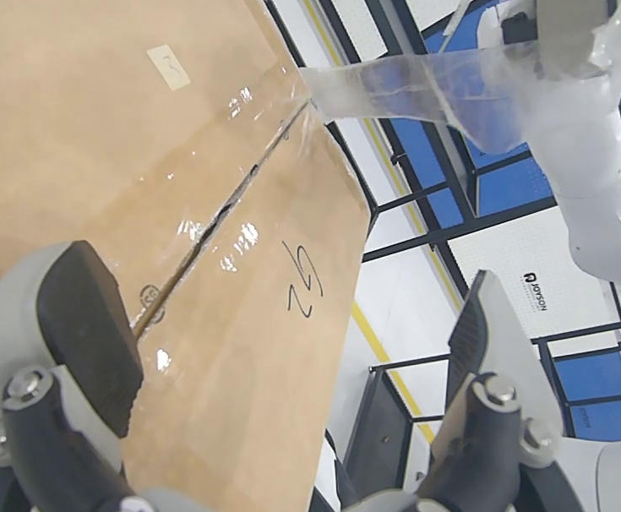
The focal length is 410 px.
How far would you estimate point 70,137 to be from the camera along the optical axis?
13.0 centimetres

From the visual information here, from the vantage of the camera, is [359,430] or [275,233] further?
[359,430]

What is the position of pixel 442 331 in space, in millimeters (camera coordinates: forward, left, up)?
(2940, -935, -538)

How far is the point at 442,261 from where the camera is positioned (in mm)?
3397

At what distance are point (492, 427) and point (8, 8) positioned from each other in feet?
0.587

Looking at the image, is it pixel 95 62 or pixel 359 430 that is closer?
pixel 95 62

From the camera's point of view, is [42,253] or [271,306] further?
[271,306]

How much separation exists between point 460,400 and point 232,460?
106 millimetres

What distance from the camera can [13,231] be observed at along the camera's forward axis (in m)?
0.107

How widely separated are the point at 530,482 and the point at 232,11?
0.287m

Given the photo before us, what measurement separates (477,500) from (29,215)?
5.11 inches

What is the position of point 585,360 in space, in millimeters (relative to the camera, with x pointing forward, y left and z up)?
(3256, -2167, -820)

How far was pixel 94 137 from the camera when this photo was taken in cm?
13.9

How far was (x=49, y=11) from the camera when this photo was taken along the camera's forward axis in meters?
0.133

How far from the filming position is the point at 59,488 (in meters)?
0.058

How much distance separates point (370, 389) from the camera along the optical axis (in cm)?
182.8

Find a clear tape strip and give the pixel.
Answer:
(389, 90)

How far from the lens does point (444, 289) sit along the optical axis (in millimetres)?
3261
